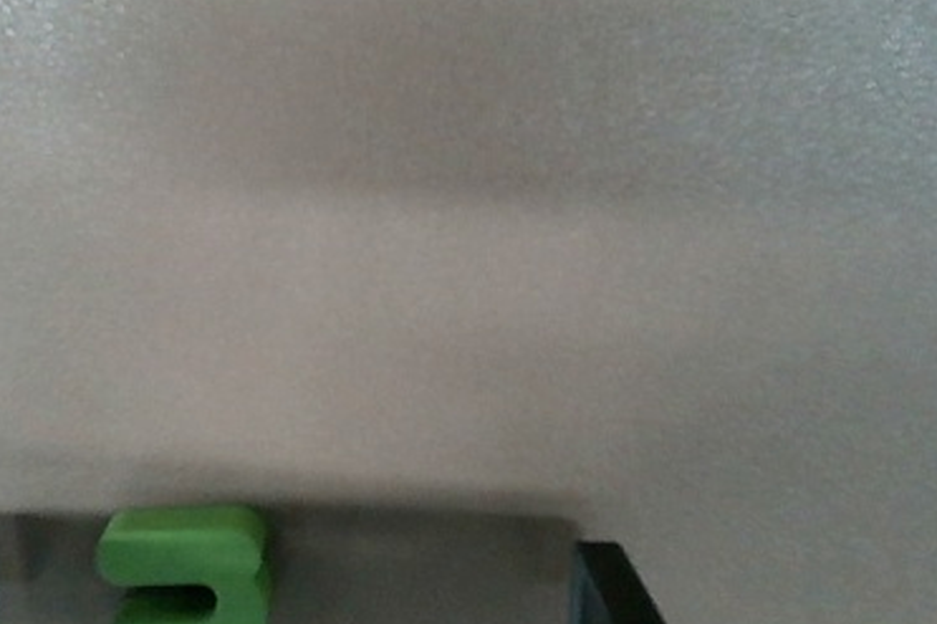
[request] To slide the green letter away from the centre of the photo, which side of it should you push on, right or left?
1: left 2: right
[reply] 2
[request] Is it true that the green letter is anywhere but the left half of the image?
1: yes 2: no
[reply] 2
